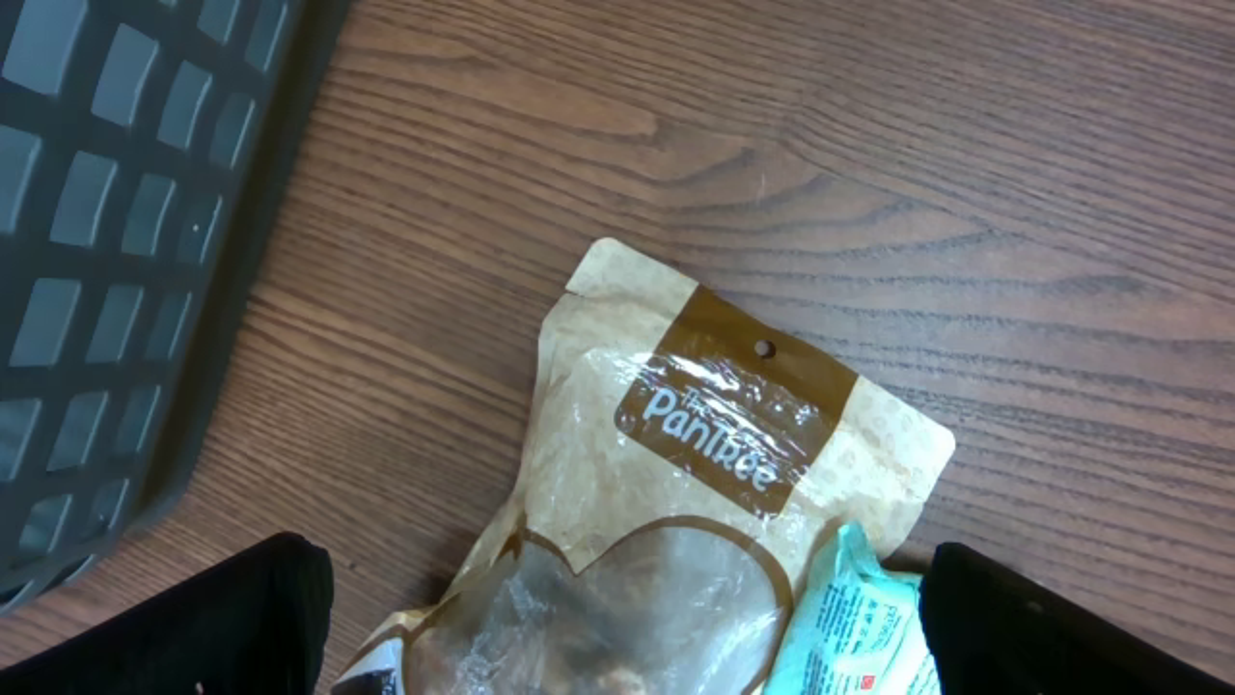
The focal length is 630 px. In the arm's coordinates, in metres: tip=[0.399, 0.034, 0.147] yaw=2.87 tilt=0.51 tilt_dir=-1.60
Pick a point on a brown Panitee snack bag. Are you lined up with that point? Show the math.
Brown Panitee snack bag: at (718, 444)
Where the gripper would land: (663, 459)
Offset right in the image ≈ 0.019 m
Offset up in the image ≈ 0.005 m
Image right, in the arm's axes = (cos(yaw), sin(yaw)) = (cos(2.87), sin(2.87)) = (-0.963, 0.268)
Image up, in the arm's axes = (-sin(yaw), cos(yaw)) = (-0.268, -0.963)
Move = offset right × image right + offset up × image up = 0.019 × (-0.963, 0.268) + 0.005 × (-0.268, -0.963) = (-0.020, 0.000) m
Goal = tip + move = (0.399, 0.034) + (-0.020, 0.000) = (0.379, 0.034) m
Distance to move = √((-0.020)² + 0.000²) = 0.02000 m
Lined up (within 0.02 m)? 0.02000 ≥ 0.02, so no
